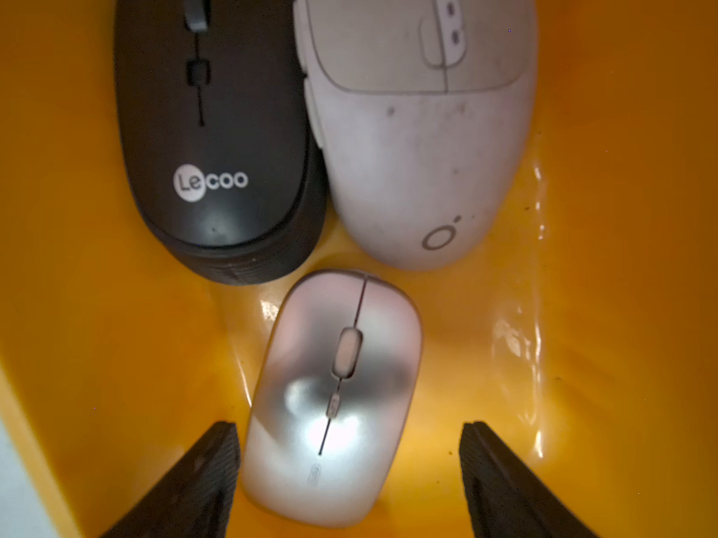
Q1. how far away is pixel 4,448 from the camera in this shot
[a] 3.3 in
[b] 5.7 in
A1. b

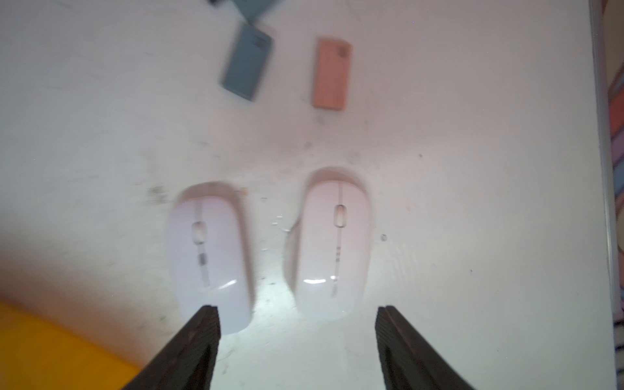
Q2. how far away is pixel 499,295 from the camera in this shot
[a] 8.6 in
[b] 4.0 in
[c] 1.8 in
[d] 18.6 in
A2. a

